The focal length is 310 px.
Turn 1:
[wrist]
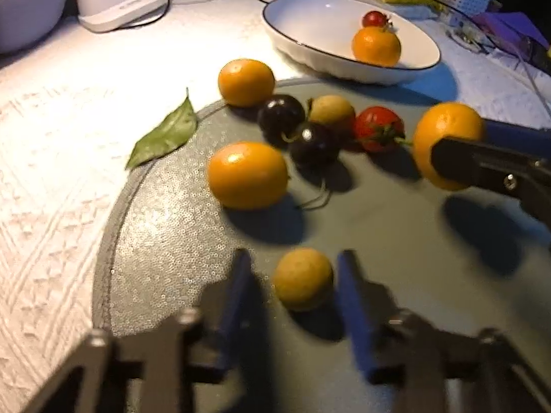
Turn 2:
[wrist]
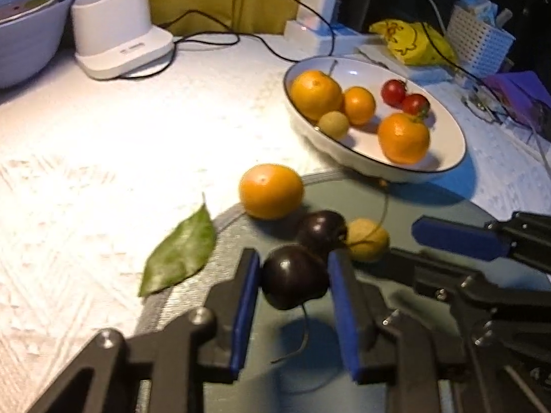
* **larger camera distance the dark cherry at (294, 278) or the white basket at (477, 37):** The white basket
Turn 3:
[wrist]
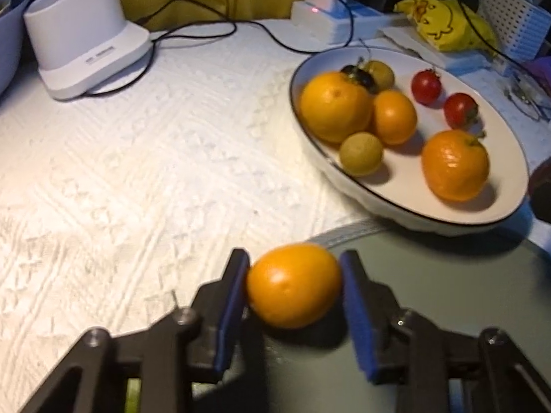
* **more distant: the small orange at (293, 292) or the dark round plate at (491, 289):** The dark round plate
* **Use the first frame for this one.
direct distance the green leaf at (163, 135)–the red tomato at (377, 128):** 0.12 m
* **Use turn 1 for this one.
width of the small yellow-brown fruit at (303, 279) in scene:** 0.02 m
